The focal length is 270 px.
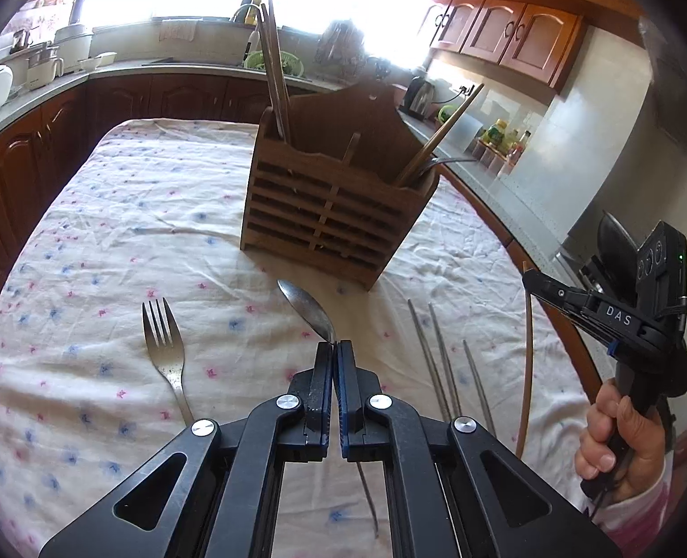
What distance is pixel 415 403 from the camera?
211 mm

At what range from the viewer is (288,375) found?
19.0cm

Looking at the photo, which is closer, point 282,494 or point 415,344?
point 282,494

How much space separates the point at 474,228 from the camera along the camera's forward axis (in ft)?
1.721

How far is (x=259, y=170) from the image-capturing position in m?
0.202

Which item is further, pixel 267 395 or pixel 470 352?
pixel 470 352

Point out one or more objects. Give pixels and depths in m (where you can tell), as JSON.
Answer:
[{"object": "wooden caddy", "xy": [339, 200], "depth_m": 0.217}, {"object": "cloth", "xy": [121, 235], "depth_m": 0.204}, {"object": "spoon", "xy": [309, 307]}]

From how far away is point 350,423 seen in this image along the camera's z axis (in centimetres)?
7.2

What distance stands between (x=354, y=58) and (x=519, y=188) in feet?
3.643

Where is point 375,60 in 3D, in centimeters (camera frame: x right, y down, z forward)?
(20.4, -125.3, 120.4)

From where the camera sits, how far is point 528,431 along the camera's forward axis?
224 mm

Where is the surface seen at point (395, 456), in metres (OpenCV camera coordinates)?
(0.014, 0.044, 0.057)

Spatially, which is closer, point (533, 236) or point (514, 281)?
point (514, 281)

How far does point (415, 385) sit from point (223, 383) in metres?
0.158

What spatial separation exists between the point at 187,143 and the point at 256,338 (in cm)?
36.7

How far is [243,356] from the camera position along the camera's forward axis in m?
0.186

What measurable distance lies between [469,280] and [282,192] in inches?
11.68

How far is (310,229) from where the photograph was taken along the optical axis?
0.800 feet
